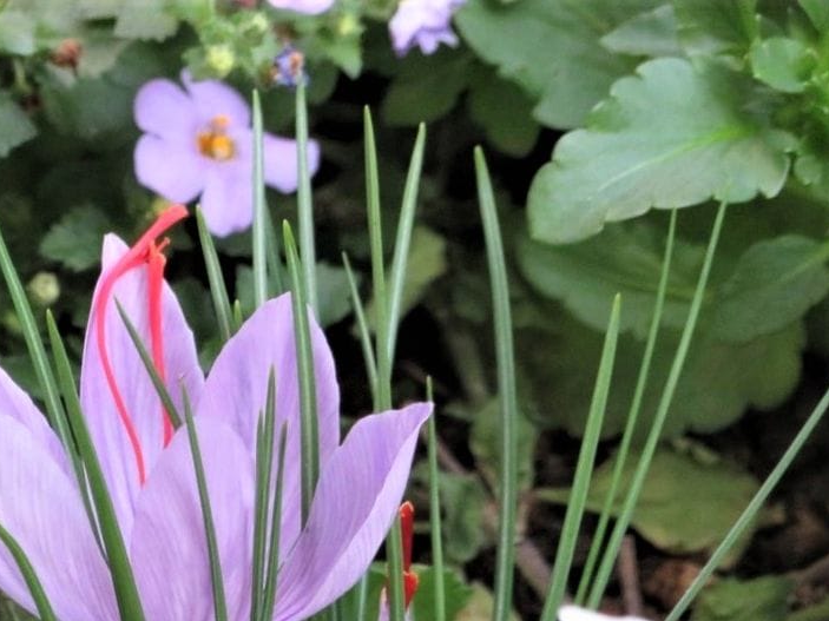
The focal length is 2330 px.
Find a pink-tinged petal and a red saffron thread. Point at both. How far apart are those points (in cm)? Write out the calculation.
Pink-tinged petal: pixel (133, 380), depth ≈ 26.9 cm
Red saffron thread: pixel (151, 309), depth ≈ 26.6 cm
Difference in the image plane ≈ 0.8 cm
Depth difference = 26.9 − 26.6 = 0.3 cm
Distance = √(difference in the image plane² + depth difference²) = √(0.8² + 0.3²) = 0.9 cm
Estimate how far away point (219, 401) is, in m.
0.262
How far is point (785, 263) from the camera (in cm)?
37.3
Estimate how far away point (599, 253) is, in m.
0.400
